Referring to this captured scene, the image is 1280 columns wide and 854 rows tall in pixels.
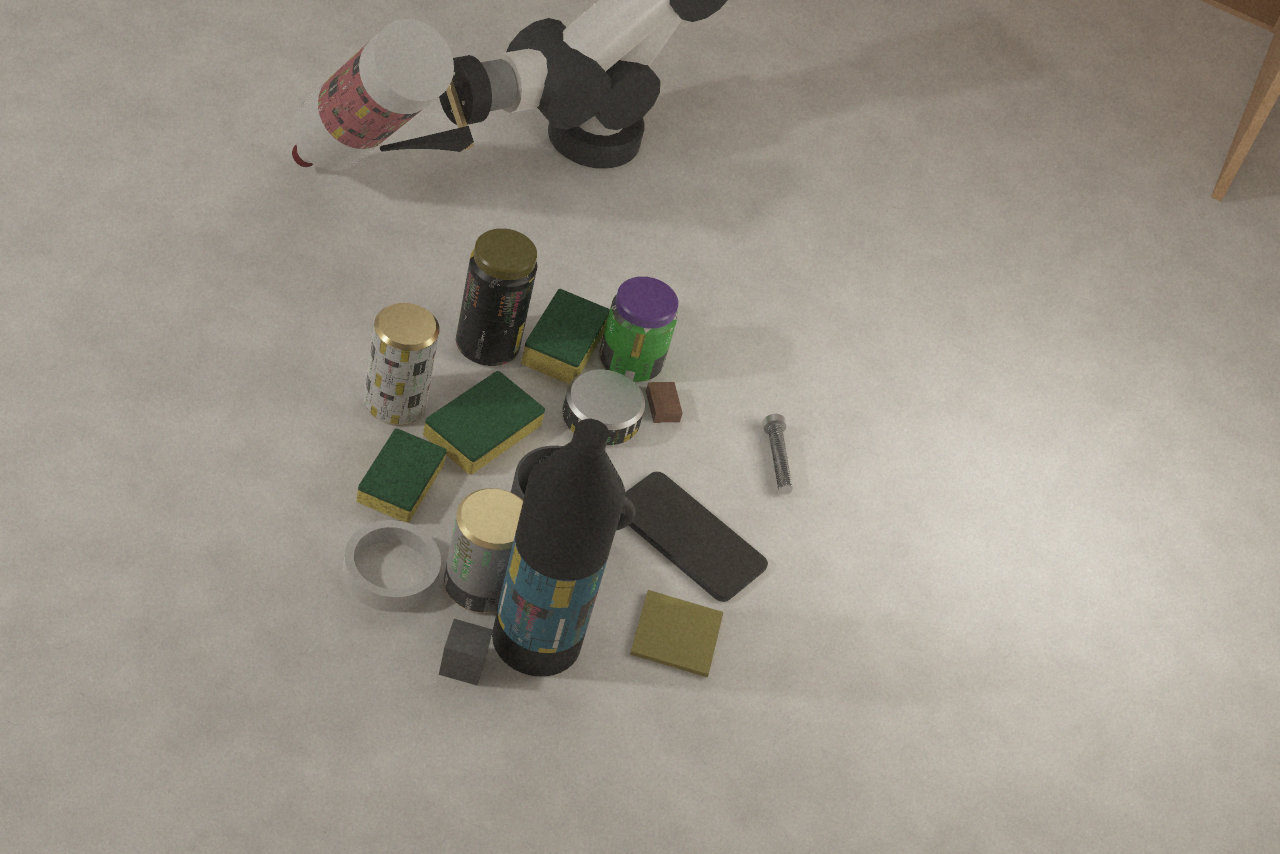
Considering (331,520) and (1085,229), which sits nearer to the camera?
(331,520)

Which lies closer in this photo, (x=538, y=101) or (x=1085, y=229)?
(x=538, y=101)

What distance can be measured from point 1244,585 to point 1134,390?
28.3 cm

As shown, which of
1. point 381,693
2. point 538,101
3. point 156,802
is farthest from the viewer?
point 538,101

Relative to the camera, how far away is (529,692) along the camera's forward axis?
77.01 inches

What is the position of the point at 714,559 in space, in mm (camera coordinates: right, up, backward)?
(76, -135, -2095)

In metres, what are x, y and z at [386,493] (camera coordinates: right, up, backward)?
(-0.253, -0.066, -2.047)

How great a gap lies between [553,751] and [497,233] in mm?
558

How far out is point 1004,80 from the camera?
273.7cm

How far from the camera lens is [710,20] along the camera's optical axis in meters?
2.700

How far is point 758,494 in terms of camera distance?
7.136ft

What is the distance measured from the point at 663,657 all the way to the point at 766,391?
39.6cm

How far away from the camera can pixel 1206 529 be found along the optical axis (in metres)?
2.267

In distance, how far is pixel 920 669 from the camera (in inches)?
81.24

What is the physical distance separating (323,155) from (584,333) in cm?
34.5

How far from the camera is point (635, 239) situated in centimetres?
239.7

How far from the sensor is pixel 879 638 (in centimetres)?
207.9
